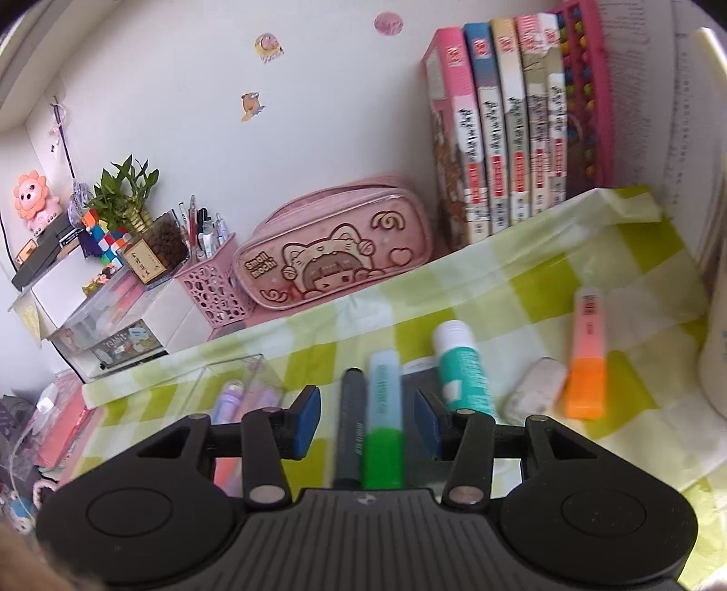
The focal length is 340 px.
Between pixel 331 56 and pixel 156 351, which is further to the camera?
pixel 156 351

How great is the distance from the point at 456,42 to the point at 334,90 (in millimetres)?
202

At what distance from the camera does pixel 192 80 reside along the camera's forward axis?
0.310 m

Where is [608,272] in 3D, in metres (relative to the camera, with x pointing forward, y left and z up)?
(0.227, -0.201, 0.036)

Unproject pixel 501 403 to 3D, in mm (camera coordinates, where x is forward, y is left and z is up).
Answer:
(203, -88, -56)

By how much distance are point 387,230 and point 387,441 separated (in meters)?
0.222

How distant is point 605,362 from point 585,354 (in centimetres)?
2.1

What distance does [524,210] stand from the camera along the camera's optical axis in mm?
240

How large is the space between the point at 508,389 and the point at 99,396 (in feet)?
1.654

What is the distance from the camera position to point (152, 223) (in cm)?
37.8

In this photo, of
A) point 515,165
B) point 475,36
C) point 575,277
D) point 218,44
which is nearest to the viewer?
point 475,36

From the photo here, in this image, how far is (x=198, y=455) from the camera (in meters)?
0.065

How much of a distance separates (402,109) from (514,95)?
18.8cm

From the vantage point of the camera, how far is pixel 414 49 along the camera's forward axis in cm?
29.5

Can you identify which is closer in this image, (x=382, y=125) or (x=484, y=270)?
(x=484, y=270)

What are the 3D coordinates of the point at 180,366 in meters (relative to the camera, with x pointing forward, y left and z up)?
(0.356, 0.221, -0.060)

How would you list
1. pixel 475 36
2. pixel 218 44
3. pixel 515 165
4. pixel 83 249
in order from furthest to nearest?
pixel 83 249
pixel 218 44
pixel 515 165
pixel 475 36

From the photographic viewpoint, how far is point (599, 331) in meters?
0.191

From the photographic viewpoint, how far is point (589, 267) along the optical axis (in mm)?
239

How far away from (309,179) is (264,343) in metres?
0.209

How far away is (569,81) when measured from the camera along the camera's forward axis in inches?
9.79

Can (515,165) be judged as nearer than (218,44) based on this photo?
Yes

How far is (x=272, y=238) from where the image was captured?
1.138 ft
